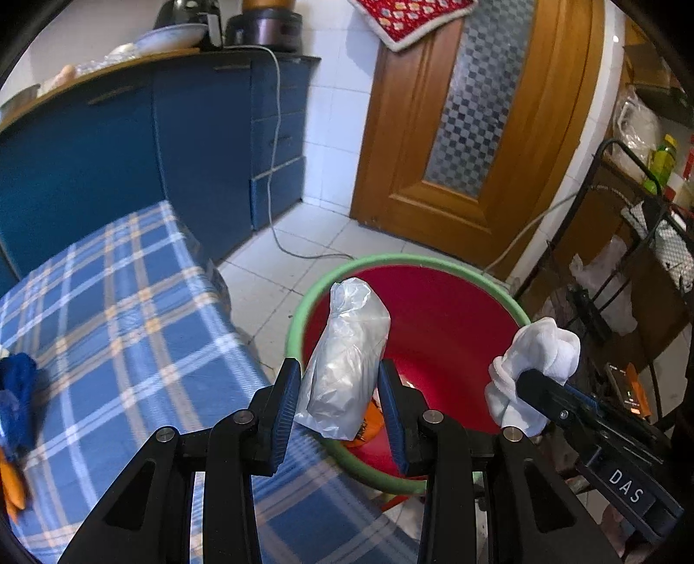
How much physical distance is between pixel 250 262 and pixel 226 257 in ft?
0.378

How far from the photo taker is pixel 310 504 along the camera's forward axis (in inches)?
4.38

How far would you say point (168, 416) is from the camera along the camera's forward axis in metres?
0.131

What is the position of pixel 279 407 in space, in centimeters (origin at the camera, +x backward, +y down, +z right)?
(-8.5, 3.9, -2.1)

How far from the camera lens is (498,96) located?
2.168 ft

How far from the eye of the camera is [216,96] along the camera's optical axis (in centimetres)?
56.1

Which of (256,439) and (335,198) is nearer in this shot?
(256,439)

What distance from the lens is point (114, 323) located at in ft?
0.541

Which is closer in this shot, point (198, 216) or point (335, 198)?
point (198, 216)

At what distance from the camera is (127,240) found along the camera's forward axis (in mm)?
235

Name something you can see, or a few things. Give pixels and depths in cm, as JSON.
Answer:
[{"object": "red bin", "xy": [438, 313], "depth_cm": 33.7}, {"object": "crumpled plastic bag", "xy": [344, 364], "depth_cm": 10.4}]

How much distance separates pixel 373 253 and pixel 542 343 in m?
1.096

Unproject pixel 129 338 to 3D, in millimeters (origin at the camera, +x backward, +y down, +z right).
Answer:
(-160, 33, -166)

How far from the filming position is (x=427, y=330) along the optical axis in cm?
36.9

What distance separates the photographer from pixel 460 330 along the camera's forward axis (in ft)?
1.083

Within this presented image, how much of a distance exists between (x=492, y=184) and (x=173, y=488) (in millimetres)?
1210

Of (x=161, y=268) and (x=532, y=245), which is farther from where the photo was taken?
(x=532, y=245)

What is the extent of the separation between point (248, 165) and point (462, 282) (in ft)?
2.920
